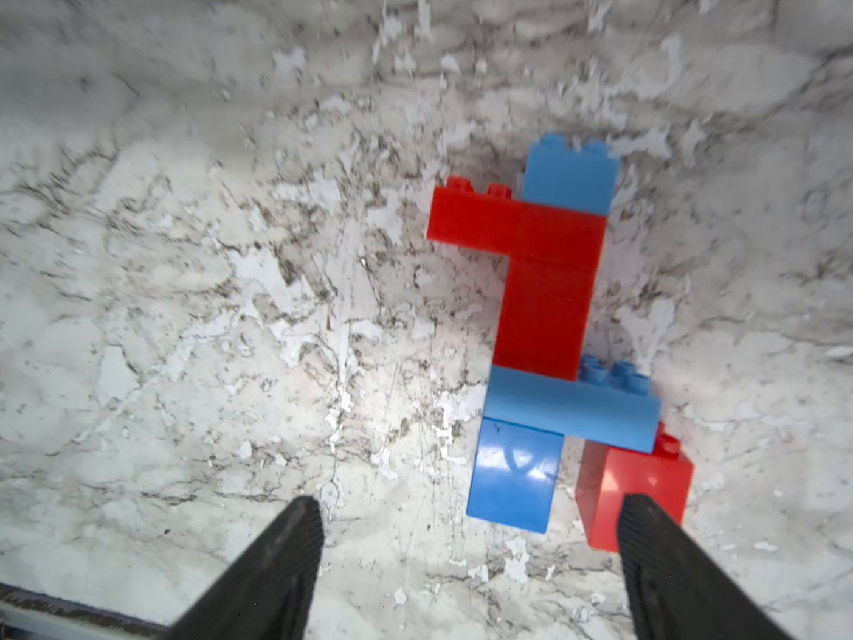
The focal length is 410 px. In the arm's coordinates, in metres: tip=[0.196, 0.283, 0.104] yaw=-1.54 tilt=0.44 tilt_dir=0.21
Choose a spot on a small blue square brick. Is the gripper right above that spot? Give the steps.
Small blue square brick: pixel (519, 452)
Where the gripper would land: (473, 444)
Offset right in the image ≈ 0.015 m
Offset up in the image ≈ -0.002 m
Image right, in the arm's axes = (cos(yaw), sin(yaw)) = (cos(-1.54), sin(-1.54)) = (0.031, -1.000)
Image up, in the arm's axes = (-sin(yaw), cos(yaw)) = (1.000, 0.031)
Move = offset right × image right + offset up × image up = 0.015 × (0.031, -1.000) + (-0.002) × (1.000, 0.031) = (-0.002, -0.015) m
Target = tip + move = (0.196, 0.283) + (-0.002, -0.015) = (0.194, 0.268) m
Distance to move = √((-0.002)² + (-0.015)²) = 0.015 m
Lined up (within 0.02 m)? 0.015 < 0.02, so yes
